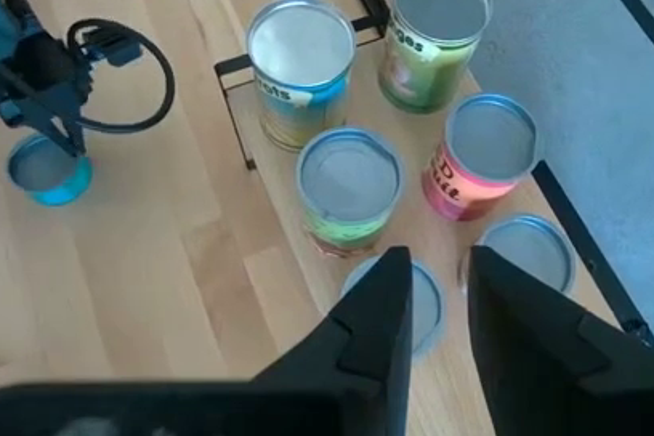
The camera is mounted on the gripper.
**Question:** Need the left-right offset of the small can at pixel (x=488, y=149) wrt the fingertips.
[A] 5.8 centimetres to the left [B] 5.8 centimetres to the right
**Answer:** [B]

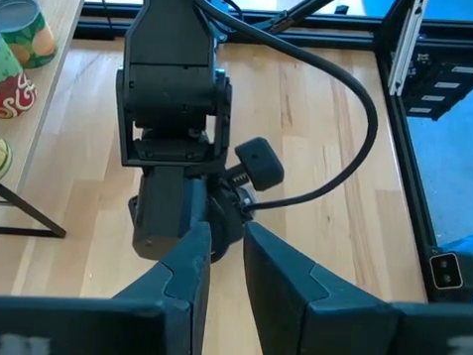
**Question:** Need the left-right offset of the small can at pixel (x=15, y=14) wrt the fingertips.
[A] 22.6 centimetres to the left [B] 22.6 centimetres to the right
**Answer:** [A]

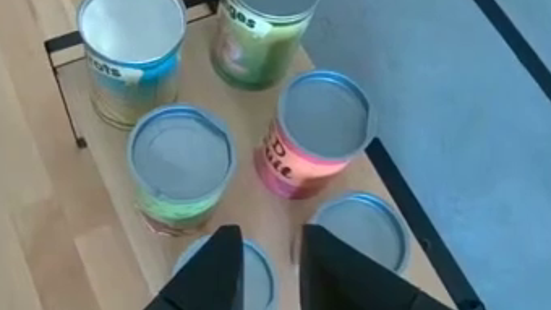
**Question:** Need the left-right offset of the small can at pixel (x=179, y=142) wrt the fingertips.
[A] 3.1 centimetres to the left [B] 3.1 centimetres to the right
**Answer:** [A]

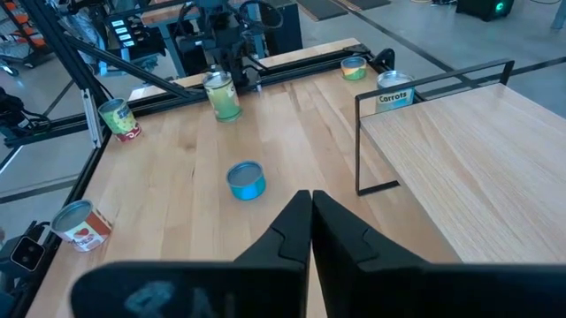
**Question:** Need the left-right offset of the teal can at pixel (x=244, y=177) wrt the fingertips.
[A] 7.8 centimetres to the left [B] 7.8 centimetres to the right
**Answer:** [A]

